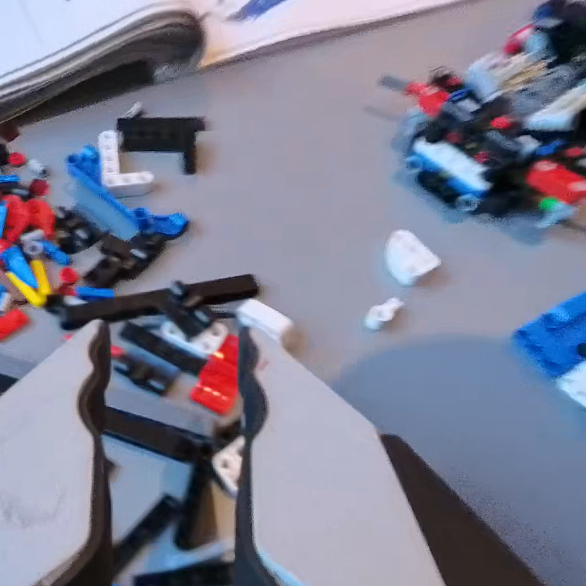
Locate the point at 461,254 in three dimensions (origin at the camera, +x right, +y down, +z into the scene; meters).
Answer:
(0.071, -0.014, 0.266)

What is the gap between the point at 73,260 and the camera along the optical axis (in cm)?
22.7

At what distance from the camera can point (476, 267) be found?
0.864 ft

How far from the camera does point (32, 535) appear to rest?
0.063m

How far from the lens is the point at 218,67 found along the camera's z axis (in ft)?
1.062

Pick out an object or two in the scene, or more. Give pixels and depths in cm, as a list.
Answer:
- long black beam [160,298]: 21.3 cm
- model [505,142]: 25.8 cm

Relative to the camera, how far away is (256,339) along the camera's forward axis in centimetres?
12.3

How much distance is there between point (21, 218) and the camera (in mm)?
224

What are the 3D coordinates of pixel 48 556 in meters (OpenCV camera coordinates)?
(-0.033, 0.036, 0.060)

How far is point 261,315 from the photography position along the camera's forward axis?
21.3 cm

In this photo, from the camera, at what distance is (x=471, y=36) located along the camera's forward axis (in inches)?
14.55
